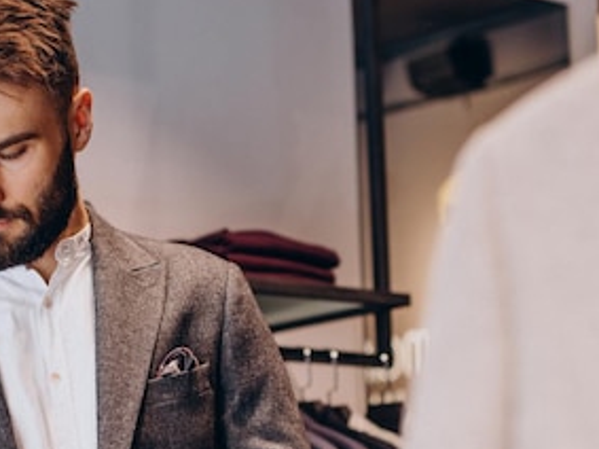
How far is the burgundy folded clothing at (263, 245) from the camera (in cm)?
304.7
